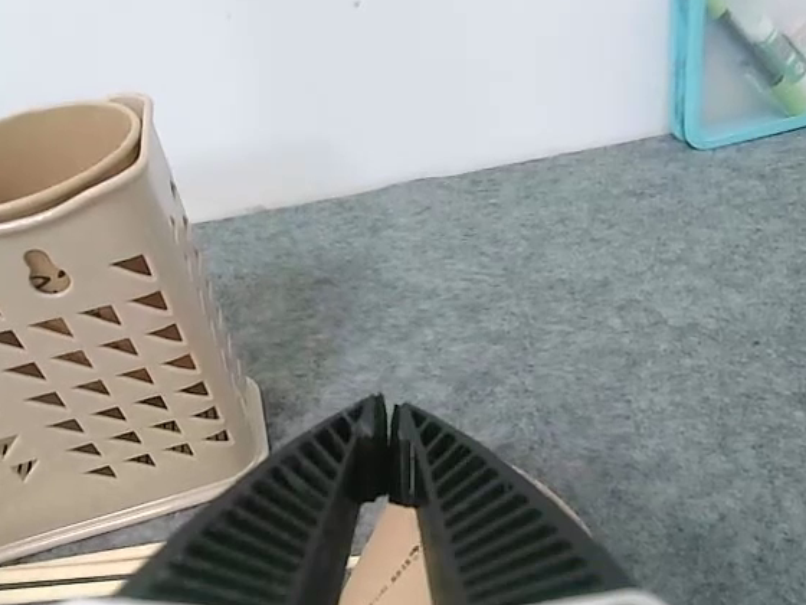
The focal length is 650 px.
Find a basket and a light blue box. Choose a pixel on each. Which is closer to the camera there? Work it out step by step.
Basket: pixel (88, 376), depth ≈ 24.8 cm
Light blue box: pixel (779, 45), depth ≈ 48.5 cm
Depths: 24.8 < 48.5
Closer to the camera: basket
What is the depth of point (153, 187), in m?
0.221
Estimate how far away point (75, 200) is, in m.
0.204
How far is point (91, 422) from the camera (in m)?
0.262
